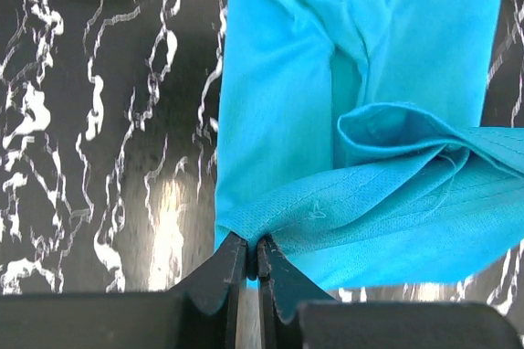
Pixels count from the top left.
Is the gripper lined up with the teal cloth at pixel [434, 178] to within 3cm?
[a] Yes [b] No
b
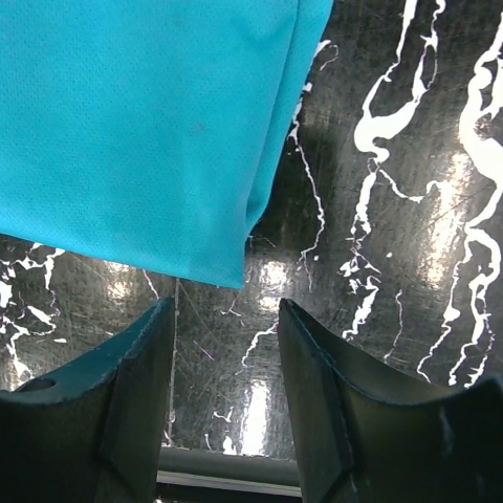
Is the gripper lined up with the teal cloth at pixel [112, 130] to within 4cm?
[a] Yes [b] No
b
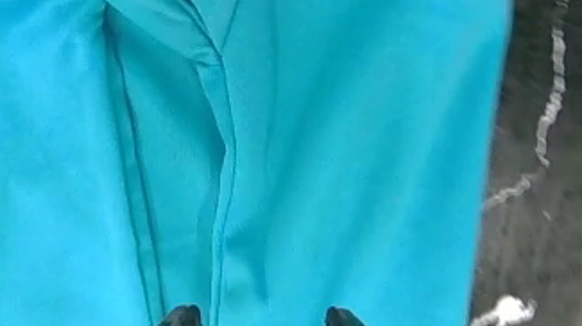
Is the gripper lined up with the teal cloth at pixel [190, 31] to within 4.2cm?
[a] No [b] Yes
b
